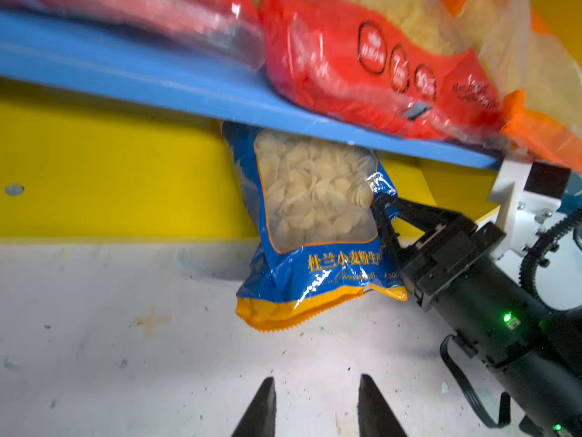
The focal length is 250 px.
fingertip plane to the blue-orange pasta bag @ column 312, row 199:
12.5 centimetres
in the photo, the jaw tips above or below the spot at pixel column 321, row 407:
above
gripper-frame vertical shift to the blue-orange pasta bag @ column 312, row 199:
up: 2.8 centimetres
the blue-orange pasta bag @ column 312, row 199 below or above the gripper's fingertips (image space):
above
